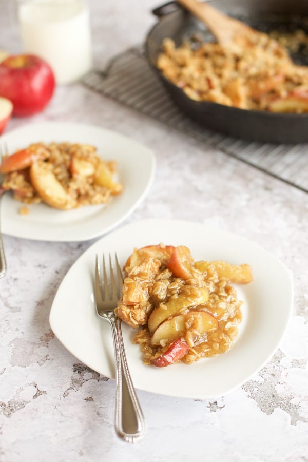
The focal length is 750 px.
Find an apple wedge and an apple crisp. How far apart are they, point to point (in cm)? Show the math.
Apple wedge: at (183, 326), depth ≈ 60.5 cm
Apple crisp: at (180, 304), depth ≈ 61.5 cm
Difference in the image plane ≈ 1.7 cm
Depth difference = 61.5 − 60.5 = 1.0 cm
Distance = √(difference in the image plane² + depth difference²) = √(1.7² + 1.0²) = 2.0 cm
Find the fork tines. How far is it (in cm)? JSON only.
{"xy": [109, 278], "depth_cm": 67.9}
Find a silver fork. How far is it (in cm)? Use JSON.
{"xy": [123, 380], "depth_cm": 57.5}
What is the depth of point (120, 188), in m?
0.786
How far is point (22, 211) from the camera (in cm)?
76.5
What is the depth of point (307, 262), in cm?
72.7
